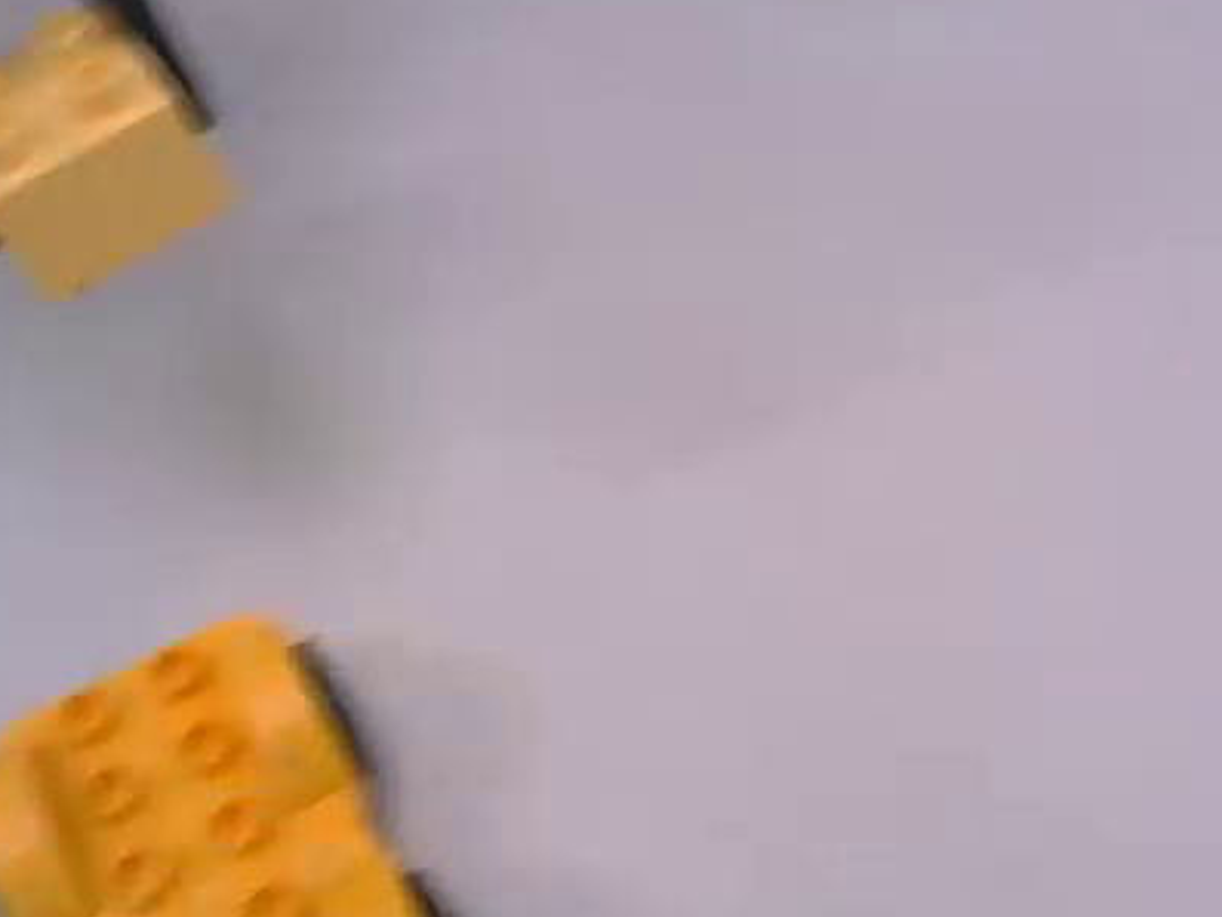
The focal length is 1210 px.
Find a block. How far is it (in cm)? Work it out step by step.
Location: (72, 149)
Endpoints: (14, 57), (136, 257)
Size in the image = √((136 - 14)² + (257 - 57)²) = 234 px
Real size ≈ 3.5 cm
Distance = focal length × real size / size in the image = 1210 × 3.5 / 234 = 18.1 cm
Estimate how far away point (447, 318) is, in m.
0.281
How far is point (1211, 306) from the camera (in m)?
0.273
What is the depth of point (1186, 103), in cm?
31.2
